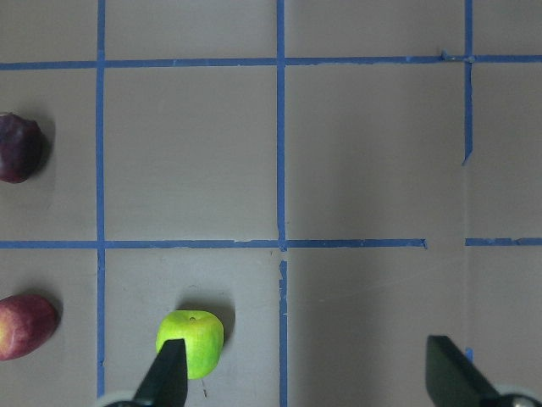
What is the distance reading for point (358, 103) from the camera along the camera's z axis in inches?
20.01

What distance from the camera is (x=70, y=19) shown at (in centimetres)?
51.5

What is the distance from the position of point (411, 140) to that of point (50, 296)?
513mm

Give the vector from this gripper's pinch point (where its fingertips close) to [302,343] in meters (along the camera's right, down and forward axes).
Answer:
(0.026, 0.122, 0.348)

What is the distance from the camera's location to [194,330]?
17.68 inches

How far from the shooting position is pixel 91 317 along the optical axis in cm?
51.4

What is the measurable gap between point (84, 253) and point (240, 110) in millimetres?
277

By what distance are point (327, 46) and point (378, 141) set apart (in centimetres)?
14.0

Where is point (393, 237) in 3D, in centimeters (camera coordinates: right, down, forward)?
(15.5, 4.2, 50.6)

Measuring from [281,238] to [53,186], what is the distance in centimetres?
30.6

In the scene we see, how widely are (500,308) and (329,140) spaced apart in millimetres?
308

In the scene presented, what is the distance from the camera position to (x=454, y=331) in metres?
0.50

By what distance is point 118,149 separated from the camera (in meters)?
0.51

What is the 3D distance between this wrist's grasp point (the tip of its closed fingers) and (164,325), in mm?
337

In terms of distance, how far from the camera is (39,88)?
0.52 m

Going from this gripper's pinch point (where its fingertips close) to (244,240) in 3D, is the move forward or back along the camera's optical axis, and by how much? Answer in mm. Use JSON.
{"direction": "forward", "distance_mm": 350}

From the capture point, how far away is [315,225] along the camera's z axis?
508 millimetres

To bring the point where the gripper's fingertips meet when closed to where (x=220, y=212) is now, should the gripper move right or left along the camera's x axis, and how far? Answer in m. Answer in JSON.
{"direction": "left", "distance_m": 0.081}

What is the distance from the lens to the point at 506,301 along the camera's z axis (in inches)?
19.81

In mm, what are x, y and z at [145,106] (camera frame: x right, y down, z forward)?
(-167, -129, 513)

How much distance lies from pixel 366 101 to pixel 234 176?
0.20m

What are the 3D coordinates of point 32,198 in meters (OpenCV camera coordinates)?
(-0.316, -0.008, 0.516)
